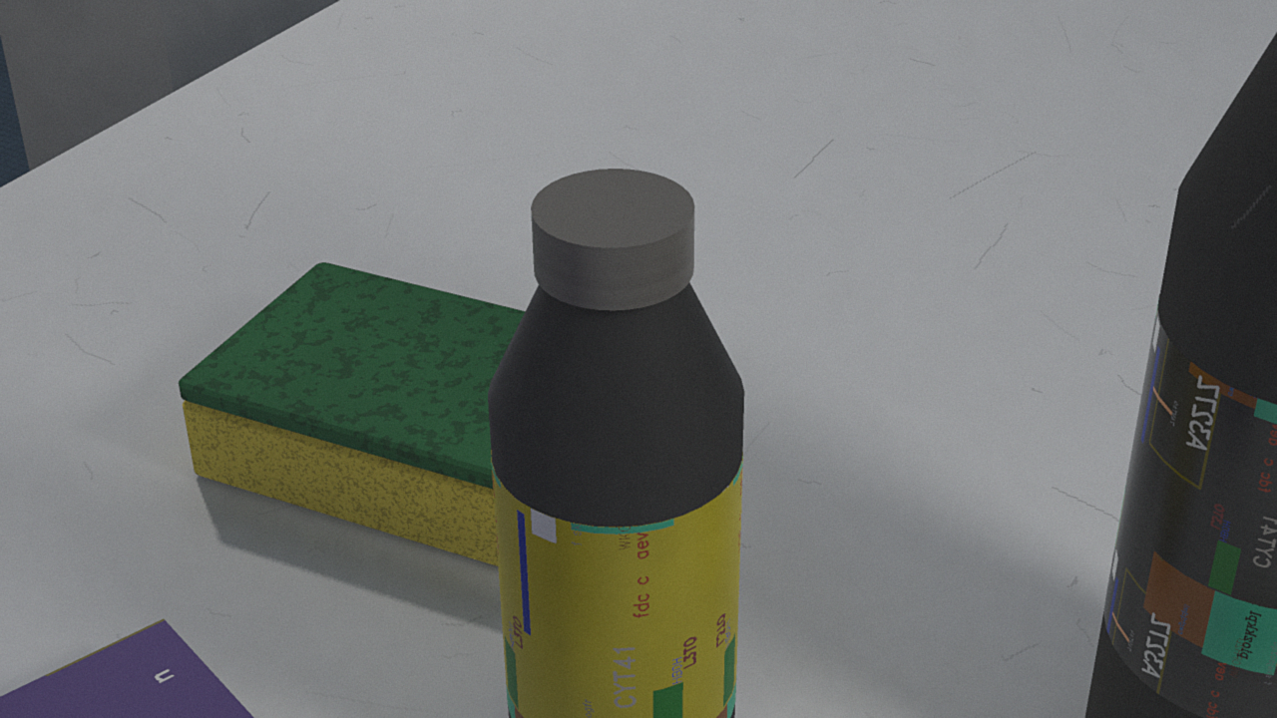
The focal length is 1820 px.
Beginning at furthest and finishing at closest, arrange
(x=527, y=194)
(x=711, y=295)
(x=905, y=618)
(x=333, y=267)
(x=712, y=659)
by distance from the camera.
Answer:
(x=527, y=194), (x=711, y=295), (x=333, y=267), (x=905, y=618), (x=712, y=659)

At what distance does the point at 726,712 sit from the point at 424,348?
145mm

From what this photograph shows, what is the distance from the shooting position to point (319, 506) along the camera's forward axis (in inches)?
18.57

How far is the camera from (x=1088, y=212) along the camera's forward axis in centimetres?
60.7

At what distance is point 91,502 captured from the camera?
1.577ft

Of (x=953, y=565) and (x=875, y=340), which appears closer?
(x=953, y=565)

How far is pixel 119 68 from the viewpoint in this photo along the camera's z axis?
119.7 cm

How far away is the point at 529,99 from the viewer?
0.68 meters

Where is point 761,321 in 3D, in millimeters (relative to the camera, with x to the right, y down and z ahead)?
(37, -11, 552)

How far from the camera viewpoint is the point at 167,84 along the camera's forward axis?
46.50 inches

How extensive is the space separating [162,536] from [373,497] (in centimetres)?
5.7

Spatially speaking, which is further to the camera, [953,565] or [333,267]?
[333,267]

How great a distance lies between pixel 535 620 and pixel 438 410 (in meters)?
0.11

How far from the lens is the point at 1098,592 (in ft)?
1.47

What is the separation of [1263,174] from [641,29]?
1.494 ft

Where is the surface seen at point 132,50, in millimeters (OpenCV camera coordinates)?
(-329, -201, 1182)

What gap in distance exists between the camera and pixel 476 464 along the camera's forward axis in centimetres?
44.1
